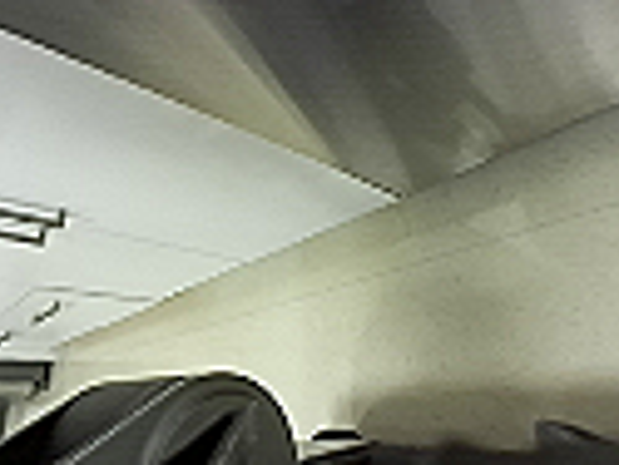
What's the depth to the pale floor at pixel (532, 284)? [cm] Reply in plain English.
The camera sees the pale floor at pixel (532, 284) at a depth of 69.6 cm.
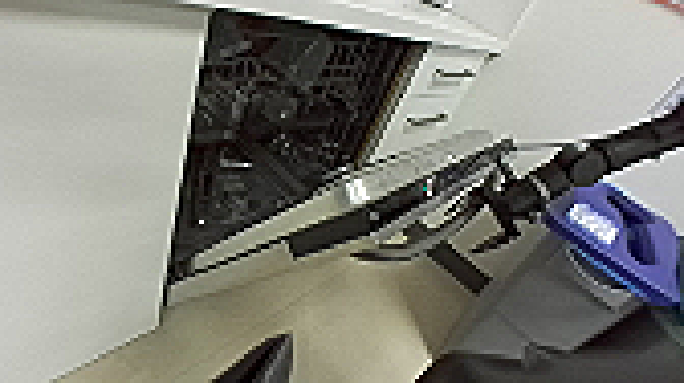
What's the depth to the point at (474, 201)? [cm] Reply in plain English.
The camera sees the point at (474, 201) at a depth of 68.2 cm.
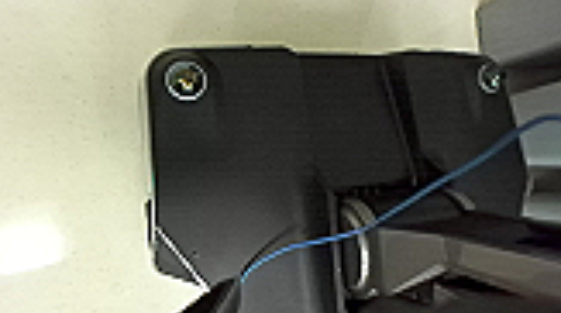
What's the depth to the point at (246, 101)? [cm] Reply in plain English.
The camera sees the point at (246, 101) at a depth of 45.0 cm.
